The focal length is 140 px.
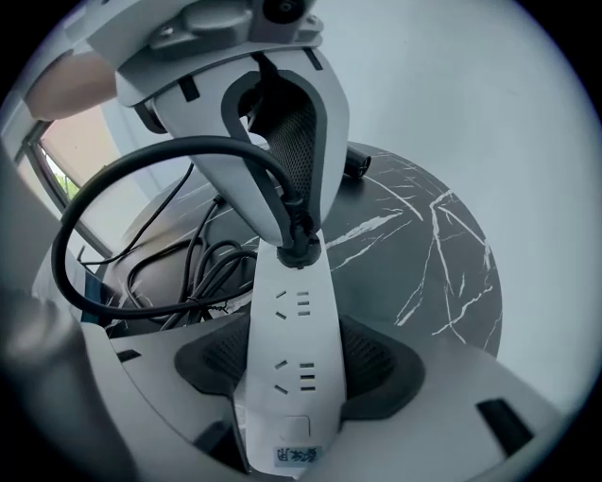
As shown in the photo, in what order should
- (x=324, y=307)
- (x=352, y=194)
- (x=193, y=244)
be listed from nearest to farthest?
(x=324, y=307) < (x=193, y=244) < (x=352, y=194)

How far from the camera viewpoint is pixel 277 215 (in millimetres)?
69

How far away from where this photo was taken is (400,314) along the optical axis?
0.097 m

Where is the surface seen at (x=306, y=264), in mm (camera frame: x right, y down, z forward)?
(4, 16, 98)

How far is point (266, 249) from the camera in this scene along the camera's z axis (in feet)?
0.391

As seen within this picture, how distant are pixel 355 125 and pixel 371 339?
2.044 ft

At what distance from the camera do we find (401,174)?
25.7 cm

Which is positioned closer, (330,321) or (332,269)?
(330,321)

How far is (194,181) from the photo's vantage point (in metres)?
0.311

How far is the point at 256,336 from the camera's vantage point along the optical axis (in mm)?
77

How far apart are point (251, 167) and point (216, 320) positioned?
0.080 m

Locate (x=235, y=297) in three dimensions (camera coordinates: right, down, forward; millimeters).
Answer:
(-57, 49, 114)

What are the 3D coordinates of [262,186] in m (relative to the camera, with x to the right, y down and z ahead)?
(-0.017, -0.025, 0.061)

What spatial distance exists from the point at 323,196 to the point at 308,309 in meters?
0.070

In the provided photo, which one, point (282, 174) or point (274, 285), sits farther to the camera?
point (274, 285)

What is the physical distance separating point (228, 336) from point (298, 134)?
0.114 meters

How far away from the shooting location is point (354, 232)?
0.158 meters

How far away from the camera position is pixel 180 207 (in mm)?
236

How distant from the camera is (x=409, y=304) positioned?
0.100 meters

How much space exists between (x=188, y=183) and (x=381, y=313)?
0.474 meters

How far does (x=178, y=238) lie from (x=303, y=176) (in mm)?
217

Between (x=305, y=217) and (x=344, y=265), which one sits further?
(x=344, y=265)

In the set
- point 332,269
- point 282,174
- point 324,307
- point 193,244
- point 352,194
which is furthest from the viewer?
point 352,194
